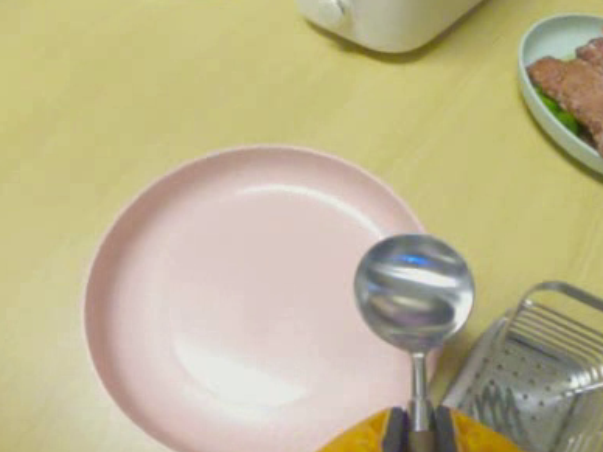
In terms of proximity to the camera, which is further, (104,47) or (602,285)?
(104,47)

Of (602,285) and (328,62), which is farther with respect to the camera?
(328,62)

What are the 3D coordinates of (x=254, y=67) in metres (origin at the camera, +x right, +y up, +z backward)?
(-0.045, 0.151, -0.410)

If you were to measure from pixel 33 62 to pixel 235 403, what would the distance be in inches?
16.45

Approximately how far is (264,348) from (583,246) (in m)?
0.22

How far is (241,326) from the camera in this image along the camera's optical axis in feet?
0.97

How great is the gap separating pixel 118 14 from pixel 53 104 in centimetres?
14.3

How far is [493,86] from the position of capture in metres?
0.38

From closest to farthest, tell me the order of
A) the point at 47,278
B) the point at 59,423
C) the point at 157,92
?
the point at 59,423 < the point at 47,278 < the point at 157,92

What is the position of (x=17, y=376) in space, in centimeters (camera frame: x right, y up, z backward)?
(-19.9, -11.3, -29.1)

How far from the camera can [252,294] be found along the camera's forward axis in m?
0.30

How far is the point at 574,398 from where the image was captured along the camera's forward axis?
0.25m

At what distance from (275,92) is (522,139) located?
0.650 feet

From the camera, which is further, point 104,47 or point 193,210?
point 104,47

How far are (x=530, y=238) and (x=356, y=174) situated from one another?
0.13 metres

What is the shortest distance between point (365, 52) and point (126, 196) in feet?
0.78

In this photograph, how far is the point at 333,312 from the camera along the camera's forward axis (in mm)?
293

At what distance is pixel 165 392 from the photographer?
272 millimetres

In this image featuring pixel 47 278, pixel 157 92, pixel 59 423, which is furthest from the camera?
pixel 157 92

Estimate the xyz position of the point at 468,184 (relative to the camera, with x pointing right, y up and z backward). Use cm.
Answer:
(11.5, 3.4, -33.8)

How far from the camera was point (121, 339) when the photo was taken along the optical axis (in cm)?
28.9

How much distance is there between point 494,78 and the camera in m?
0.39

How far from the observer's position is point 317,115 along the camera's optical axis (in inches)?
14.94
